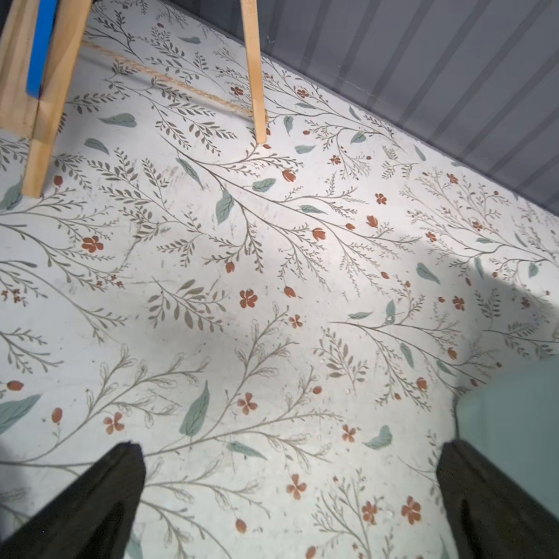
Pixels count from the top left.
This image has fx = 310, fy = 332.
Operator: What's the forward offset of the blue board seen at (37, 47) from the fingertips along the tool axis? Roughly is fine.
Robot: 14 centimetres
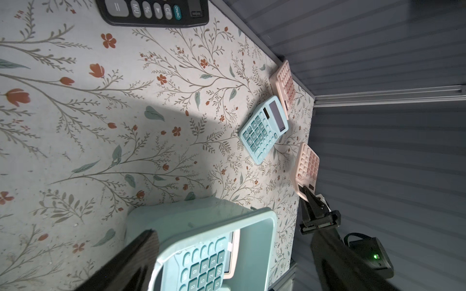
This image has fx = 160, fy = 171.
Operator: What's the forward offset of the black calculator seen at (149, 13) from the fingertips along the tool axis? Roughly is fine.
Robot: 21 centimetres
